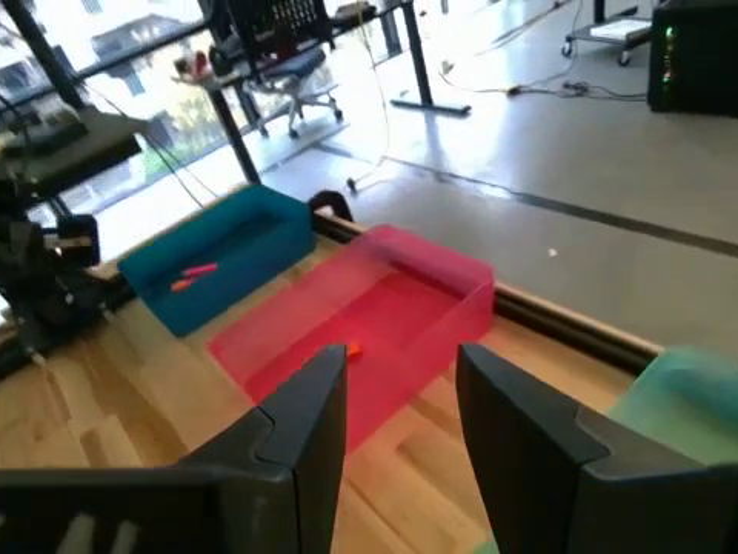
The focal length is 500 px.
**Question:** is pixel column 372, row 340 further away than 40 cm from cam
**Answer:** yep

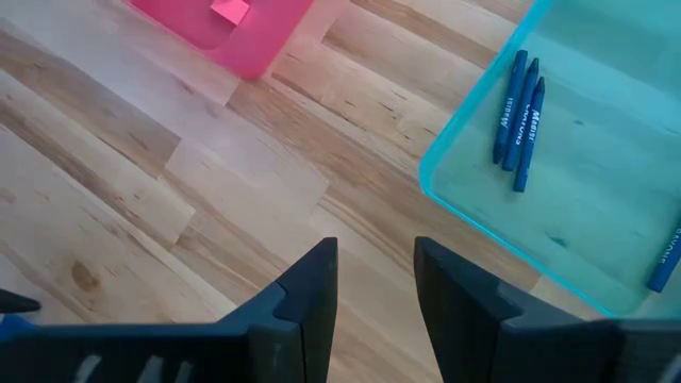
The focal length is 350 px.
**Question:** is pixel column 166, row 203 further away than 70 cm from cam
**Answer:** nope

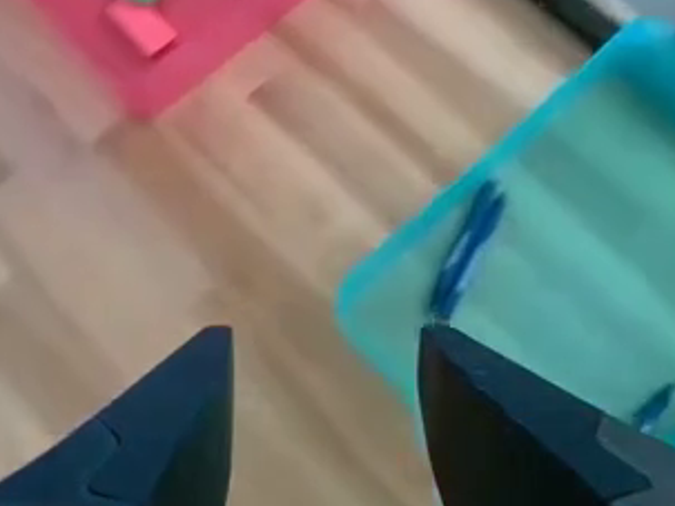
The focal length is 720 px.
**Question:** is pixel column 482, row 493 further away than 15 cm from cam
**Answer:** nope

